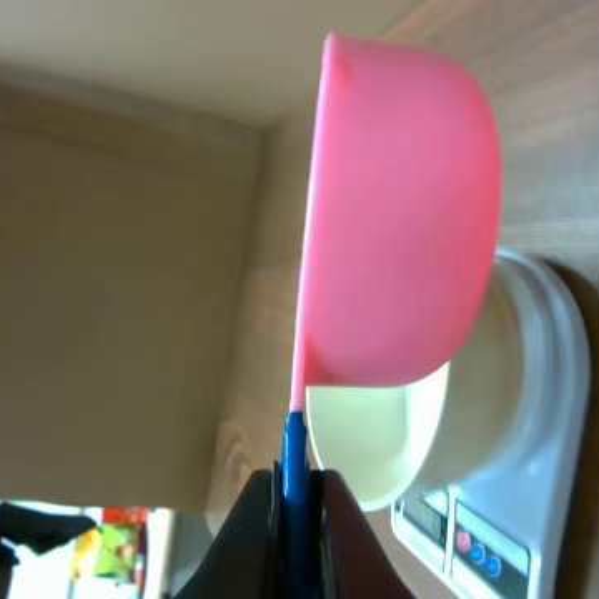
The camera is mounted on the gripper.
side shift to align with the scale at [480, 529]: right by 4.2 inches
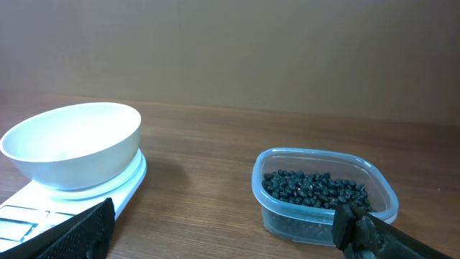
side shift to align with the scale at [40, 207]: left by 9.4 inches
